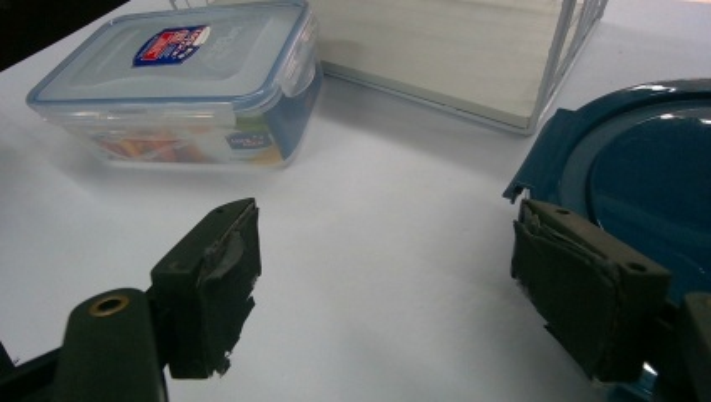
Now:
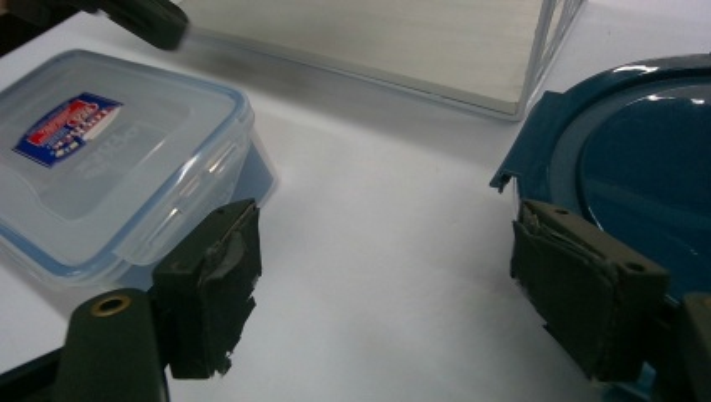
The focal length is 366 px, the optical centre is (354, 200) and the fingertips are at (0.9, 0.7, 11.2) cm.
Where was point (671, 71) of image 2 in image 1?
[683, 92]
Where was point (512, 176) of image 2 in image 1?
[524, 188]
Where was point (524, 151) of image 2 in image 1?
[536, 164]
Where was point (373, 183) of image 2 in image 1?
[386, 190]
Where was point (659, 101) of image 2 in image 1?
[668, 121]
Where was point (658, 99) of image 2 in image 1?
[667, 119]
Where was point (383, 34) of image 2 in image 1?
[399, 46]
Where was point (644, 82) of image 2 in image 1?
[655, 103]
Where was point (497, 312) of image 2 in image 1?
[505, 318]
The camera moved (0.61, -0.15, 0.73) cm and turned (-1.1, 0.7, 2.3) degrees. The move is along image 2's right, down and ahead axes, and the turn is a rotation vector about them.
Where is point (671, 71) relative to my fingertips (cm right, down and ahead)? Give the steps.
Same point in image 1: (683, 92)
Lens distortion: small
Corrected for the turn = (683, 92) rotated by (1.1, -0.7, -2.3) degrees = (672, 73)
Disparity in y = 73 - 71 = 2 px, too small to triangulate
Depth ≈ 15.2 cm
Right of the camera = (x - centre x) · depth / focal length = (671 - 354) · 15.2 / 366 = 13.2 cm
Down from the camera = (y - centre y) · depth / focal length = (71 - 200) · 15.2 / 366 = -5.4 cm
From the fingertips = (right, down, depth) - fingertips = (13.2, -5.4, 15.2) - (0.9, 0.7, 11.2) = (12.3, -6.1, 4.0) cm
Is that point where the fingertips would close? no
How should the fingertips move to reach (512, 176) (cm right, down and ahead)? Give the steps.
Same point in image 1: (524, 188)
Lens distortion: small
Corrected for the turn = (524, 188) rotated by (1.1, -0.7, -2.3) degrees = (518, 174)
Disparity in x = 518 - 512 = 6 px, too small to triangulate
Depth ≈ 14.1 cm
Right of the camera = (x - centre x) · depth / focal length = (512 - 354) · 14.1 / 366 = 6.1 cm
Down from the camera = (y - centre y) · depth / focal length = (176 - 200) · 14.1 / 366 = -0.9 cm
From the fingertips = (right, down, depth) - fingertips = (6.1, -0.9, 14.1) - (0.9, 0.7, 11.2) = (5.2, -1.6, 2.9) cm
Is that point where the fingertips would close? no
